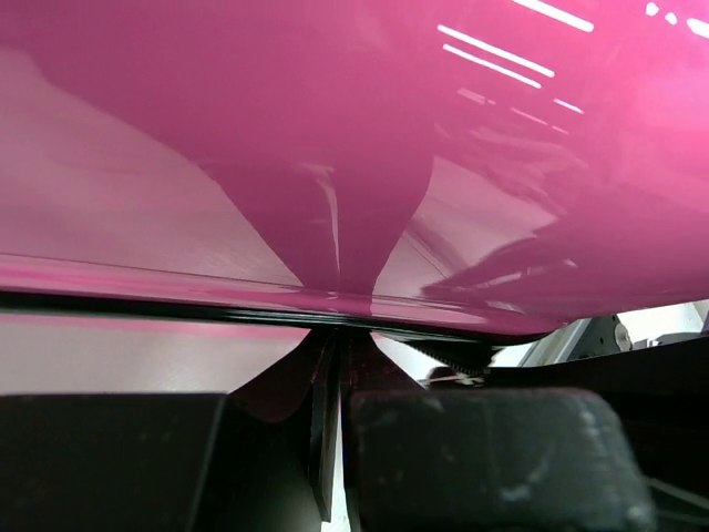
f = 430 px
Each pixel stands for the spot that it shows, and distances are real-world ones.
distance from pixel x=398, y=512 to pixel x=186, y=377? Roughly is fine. 21 cm.
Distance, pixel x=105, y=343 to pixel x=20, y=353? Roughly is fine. 3 cm.
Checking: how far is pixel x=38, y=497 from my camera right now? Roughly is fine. 3 cm.
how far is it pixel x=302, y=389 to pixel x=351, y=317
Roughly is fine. 5 cm.
